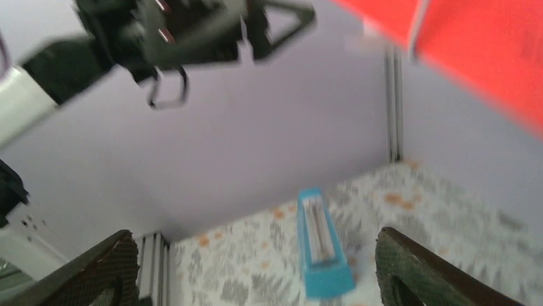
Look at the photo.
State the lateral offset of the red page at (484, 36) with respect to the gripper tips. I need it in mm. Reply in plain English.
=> Centering the tool tip on the red page at (484, 36) calls for a sideways translation of 87 mm right.
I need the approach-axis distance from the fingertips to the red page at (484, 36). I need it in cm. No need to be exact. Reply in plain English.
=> The gripper's remaining advance to be level with the red page at (484, 36) is 5 cm.
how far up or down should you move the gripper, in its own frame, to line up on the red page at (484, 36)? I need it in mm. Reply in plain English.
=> The up/down move of the end effector in its own frame that lines it up with the red page at (484, 36) is 58 mm up.
